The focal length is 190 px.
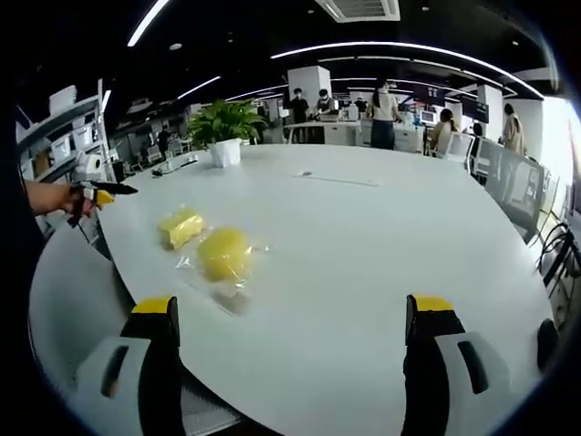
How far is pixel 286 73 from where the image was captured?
14.719ft

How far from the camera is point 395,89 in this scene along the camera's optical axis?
4.451 m

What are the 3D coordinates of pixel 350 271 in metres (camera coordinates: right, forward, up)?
(0.084, 0.253, -0.075)

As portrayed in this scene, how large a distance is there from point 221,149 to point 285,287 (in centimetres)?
75.5

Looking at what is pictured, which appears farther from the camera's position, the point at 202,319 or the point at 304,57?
the point at 304,57

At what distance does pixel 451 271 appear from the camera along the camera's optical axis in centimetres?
20.8

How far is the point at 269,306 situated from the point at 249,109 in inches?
34.38

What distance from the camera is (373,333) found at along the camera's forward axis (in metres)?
0.166

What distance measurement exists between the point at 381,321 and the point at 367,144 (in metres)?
3.241

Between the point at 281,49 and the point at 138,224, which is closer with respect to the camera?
the point at 138,224

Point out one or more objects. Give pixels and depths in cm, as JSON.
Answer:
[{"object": "potted plant", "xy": [226, 136], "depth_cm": 78.2}, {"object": "rectangular block", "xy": [182, 226], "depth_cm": 33.8}, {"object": "rounder block", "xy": [224, 253], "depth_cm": 25.4}]

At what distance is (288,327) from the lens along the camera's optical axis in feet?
0.623

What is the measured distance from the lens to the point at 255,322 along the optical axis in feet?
0.649

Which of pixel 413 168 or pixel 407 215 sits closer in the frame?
pixel 407 215

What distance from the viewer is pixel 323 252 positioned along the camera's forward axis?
0.970 ft

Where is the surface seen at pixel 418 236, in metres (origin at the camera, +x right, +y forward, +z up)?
(0.231, 0.293, -0.035)

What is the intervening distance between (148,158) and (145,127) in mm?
985

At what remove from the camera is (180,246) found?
0.333 m
